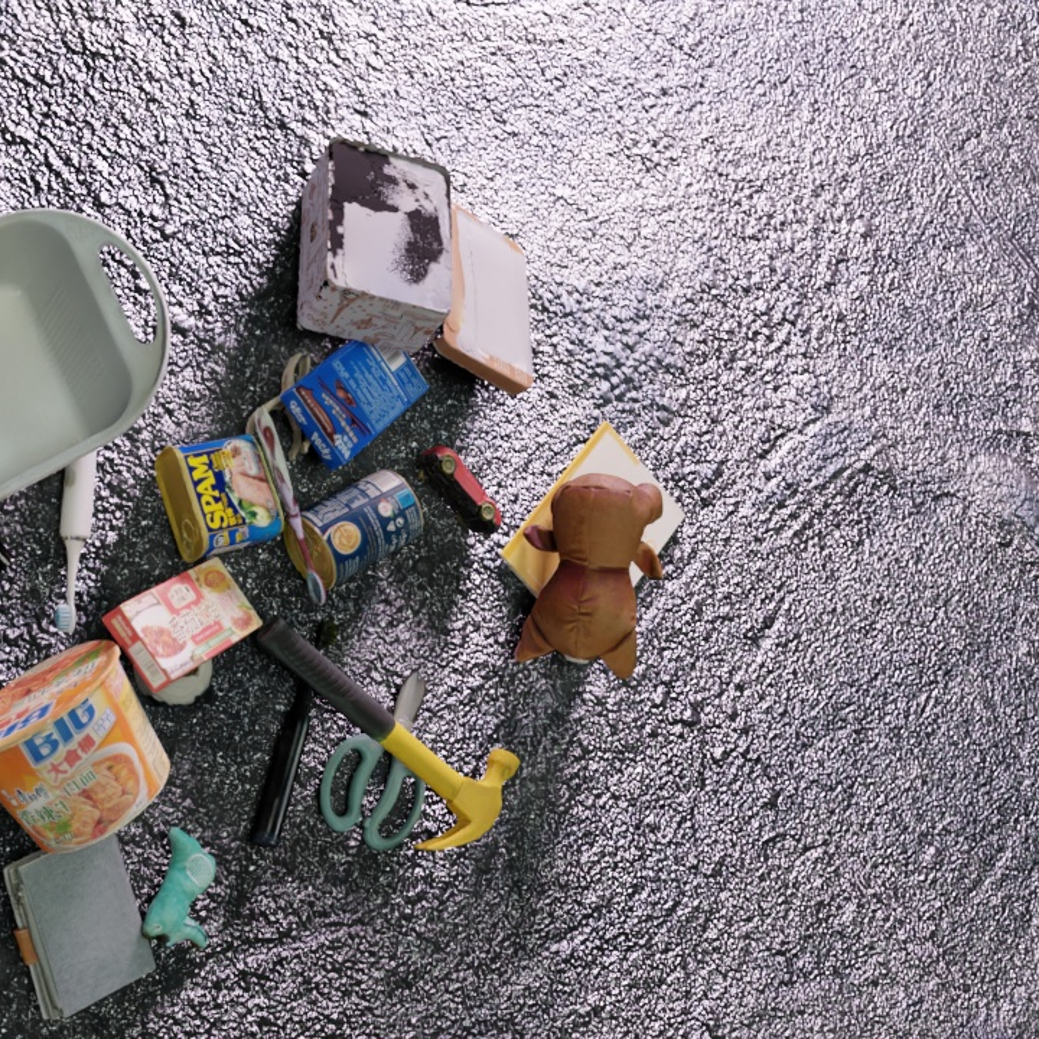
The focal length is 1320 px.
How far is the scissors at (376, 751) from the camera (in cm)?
124.1
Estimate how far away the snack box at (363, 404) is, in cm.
125.1
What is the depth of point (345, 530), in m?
1.19
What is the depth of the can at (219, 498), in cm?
117.2
